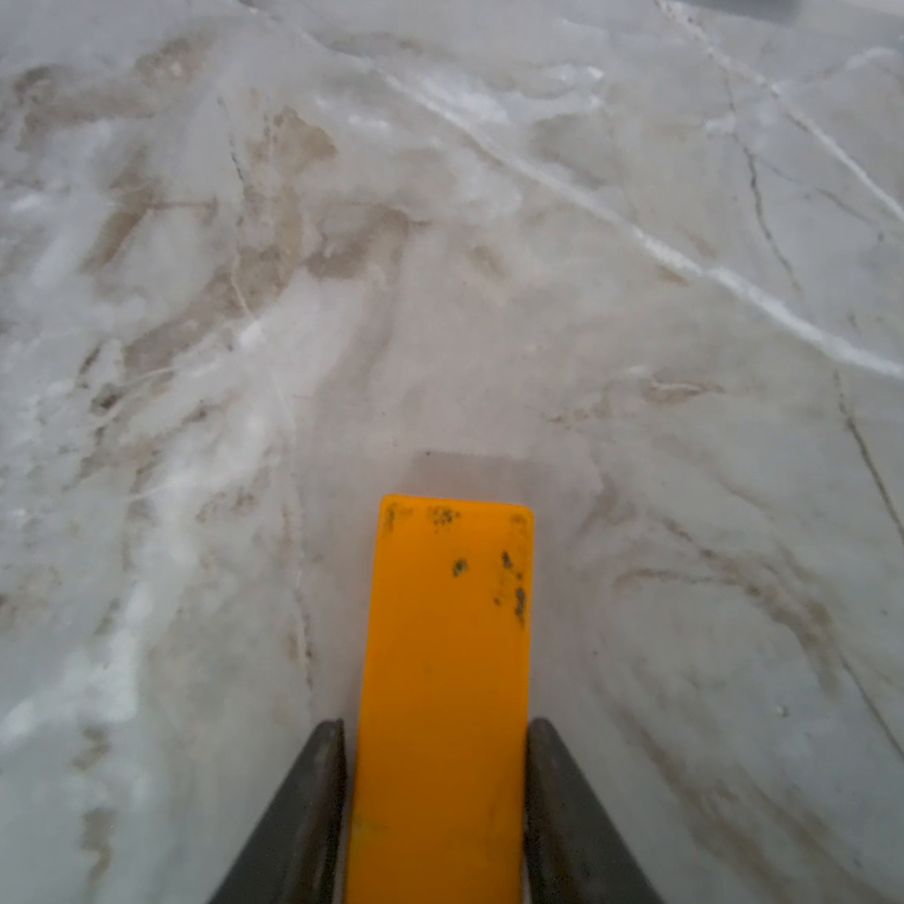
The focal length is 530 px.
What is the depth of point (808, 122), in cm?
14.3
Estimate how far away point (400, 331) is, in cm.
12.2
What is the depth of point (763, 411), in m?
0.120
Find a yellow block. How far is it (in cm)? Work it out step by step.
Pixel: (434, 845)
Edges: (361, 710), (527, 716)
Size in pixels = sqrt((527 - 361)**2 + (716 - 710)**2) = 166 px
Real size ~ 2.6 cm
Depth = focal length * real size / size in pixels = 530 * 2.6 / 166 = 8.3 cm
